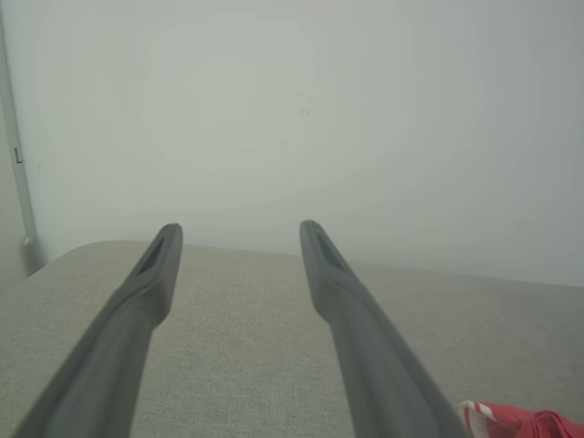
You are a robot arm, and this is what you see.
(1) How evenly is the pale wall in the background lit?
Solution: It is lit softly and fairly evenly, with no harsh shadows.
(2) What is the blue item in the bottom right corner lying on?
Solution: It's red, not blue; it's on the greyish-beige surface
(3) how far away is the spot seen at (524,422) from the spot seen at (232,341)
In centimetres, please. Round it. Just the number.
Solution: 25
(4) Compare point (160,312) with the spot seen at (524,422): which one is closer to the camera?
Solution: point (160,312)
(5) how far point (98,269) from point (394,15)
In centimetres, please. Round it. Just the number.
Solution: 68
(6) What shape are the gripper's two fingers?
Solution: Long and tapered, with narrow rounded tips
